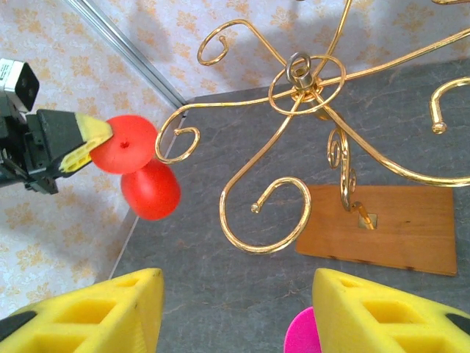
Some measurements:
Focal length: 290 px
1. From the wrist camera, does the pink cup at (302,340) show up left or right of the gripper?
right
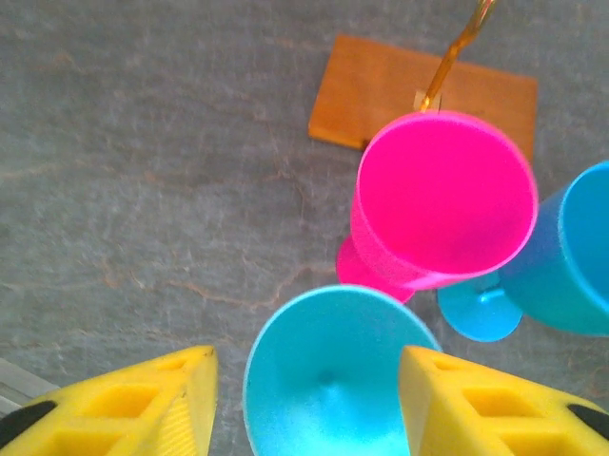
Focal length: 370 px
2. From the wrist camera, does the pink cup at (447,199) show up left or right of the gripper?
right
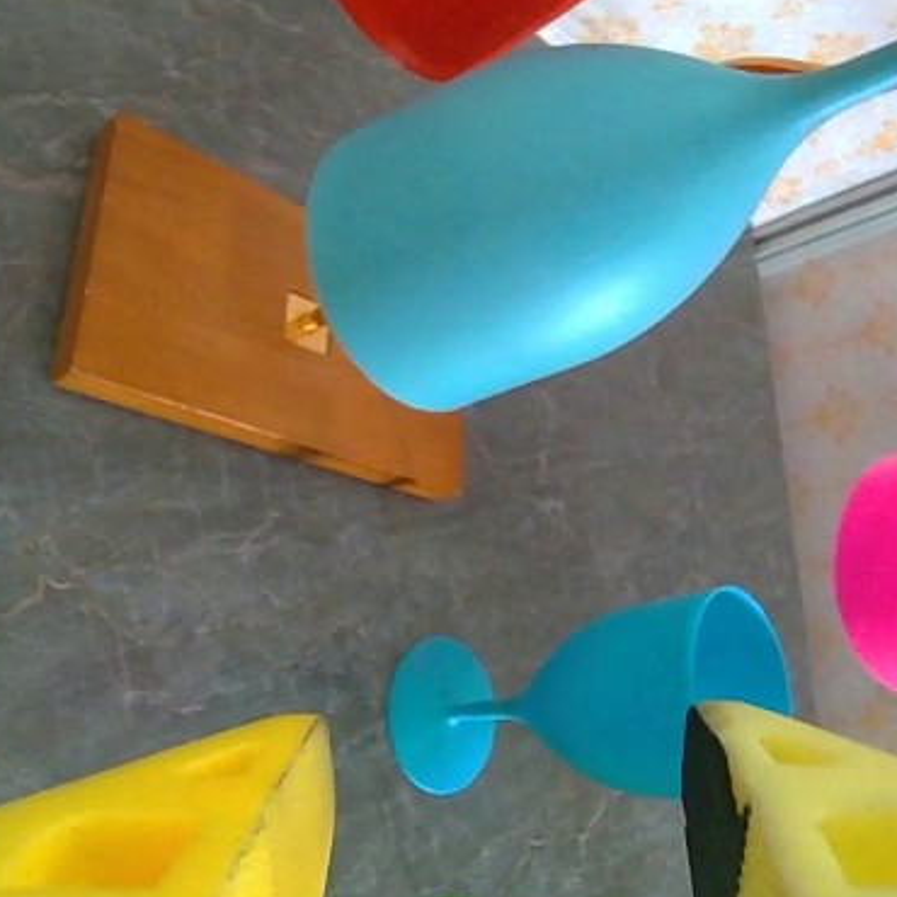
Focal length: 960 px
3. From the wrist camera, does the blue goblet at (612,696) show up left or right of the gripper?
right
